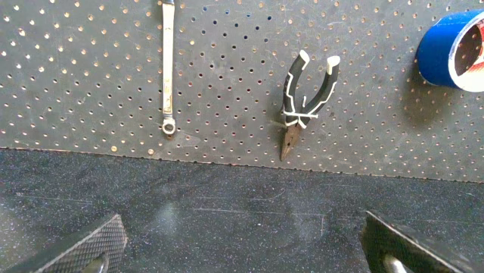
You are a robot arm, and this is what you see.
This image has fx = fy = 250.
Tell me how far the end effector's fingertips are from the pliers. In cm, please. 23.9 centimetres.
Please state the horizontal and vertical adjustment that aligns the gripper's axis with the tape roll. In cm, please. Right: 23.2 centimetres / up: 3.7 centimetres.
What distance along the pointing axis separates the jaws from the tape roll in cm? 24.1 centimetres.
